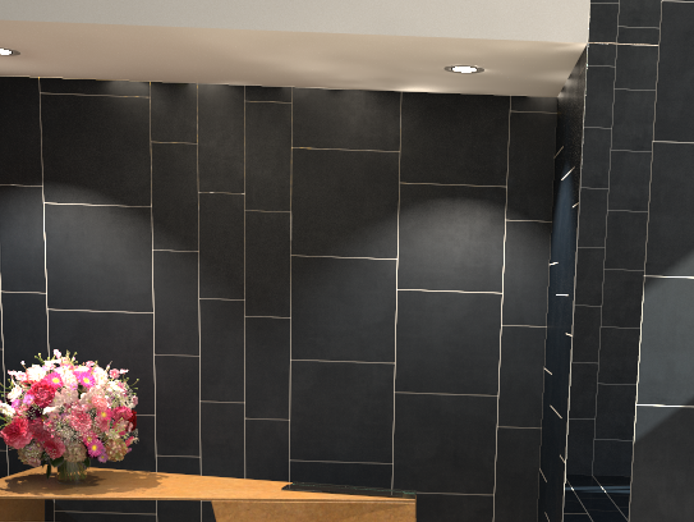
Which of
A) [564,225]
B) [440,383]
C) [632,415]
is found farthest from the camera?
[440,383]

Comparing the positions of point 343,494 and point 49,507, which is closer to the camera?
point 343,494

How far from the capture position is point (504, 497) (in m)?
6.06

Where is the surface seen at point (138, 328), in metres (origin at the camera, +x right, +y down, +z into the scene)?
(-1.14, 0.38, 6.27)

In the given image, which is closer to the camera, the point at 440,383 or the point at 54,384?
the point at 54,384

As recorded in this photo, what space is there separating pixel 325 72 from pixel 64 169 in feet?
5.16

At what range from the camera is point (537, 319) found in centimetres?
607

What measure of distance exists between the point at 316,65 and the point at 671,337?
215 centimetres

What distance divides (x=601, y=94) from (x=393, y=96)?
1608 millimetres

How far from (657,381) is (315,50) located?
83.6 inches

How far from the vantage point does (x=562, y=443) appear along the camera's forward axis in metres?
4.90

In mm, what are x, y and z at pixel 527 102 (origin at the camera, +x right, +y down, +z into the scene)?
(965, -824, 6108)

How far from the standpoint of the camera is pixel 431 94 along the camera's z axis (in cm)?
616

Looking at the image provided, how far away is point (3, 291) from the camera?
634cm

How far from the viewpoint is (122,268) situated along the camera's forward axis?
629 centimetres

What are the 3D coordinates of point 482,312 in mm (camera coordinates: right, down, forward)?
(741, 277, 6101)

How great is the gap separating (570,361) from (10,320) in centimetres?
321

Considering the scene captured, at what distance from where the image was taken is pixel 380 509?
17.5ft

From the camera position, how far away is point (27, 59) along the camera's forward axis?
5.87 metres

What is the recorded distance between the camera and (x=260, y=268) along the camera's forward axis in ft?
20.4

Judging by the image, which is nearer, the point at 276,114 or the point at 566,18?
the point at 566,18

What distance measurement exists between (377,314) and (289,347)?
1.71ft

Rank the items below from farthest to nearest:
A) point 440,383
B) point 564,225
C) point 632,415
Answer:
1. point 440,383
2. point 564,225
3. point 632,415
